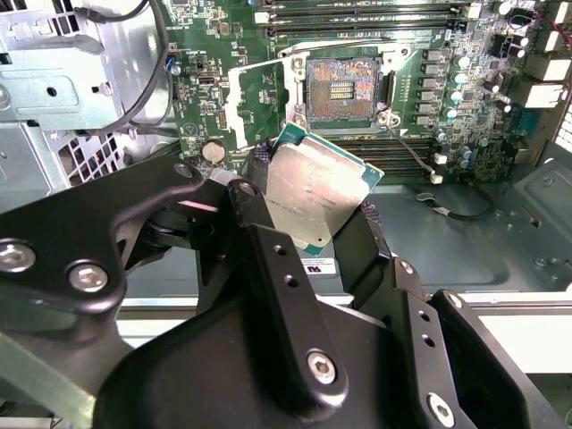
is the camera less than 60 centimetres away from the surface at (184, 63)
Yep.
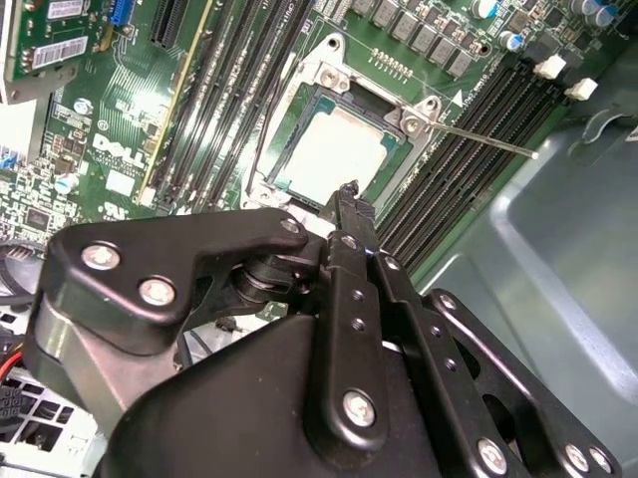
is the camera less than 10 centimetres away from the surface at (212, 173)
Nope.
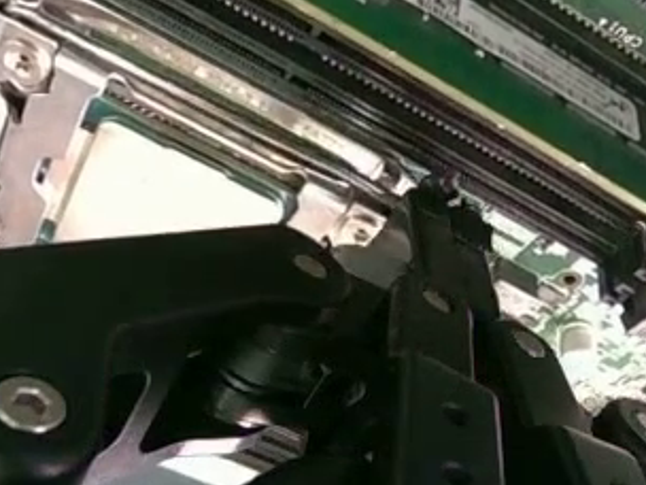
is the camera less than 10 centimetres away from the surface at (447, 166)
Nope.
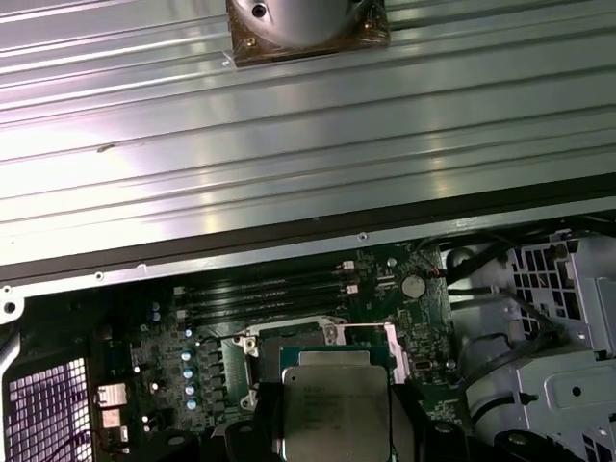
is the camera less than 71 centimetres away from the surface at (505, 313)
Yep.
